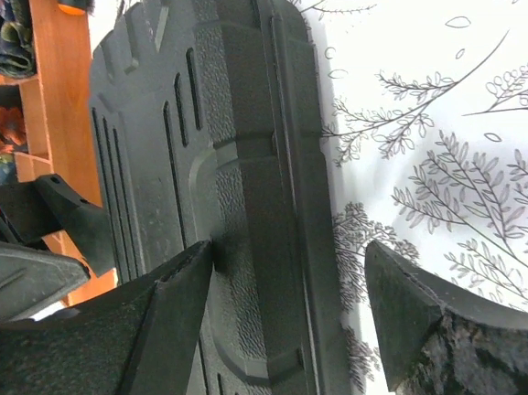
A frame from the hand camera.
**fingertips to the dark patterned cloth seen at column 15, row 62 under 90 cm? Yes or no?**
yes

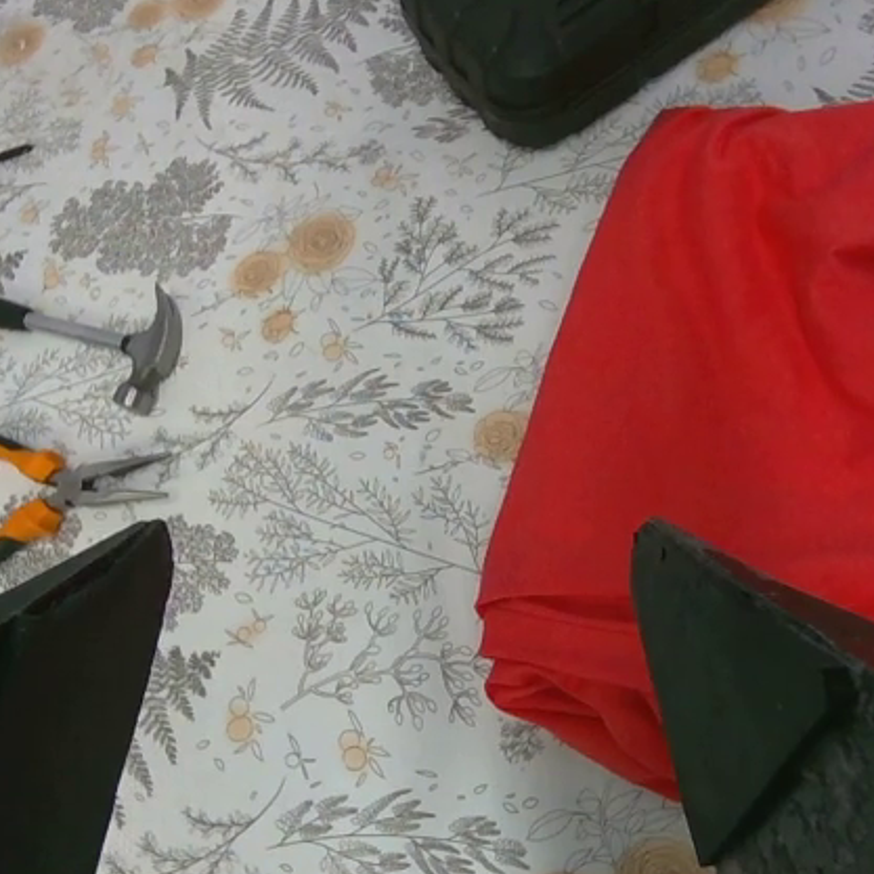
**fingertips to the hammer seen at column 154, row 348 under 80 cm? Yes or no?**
yes

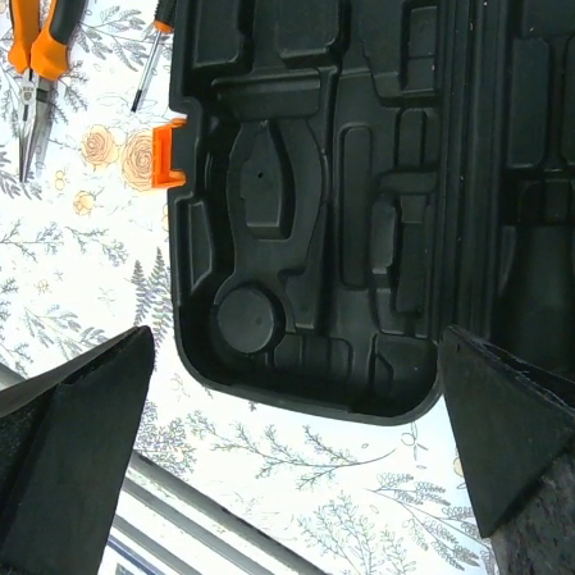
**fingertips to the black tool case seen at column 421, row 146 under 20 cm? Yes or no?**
yes

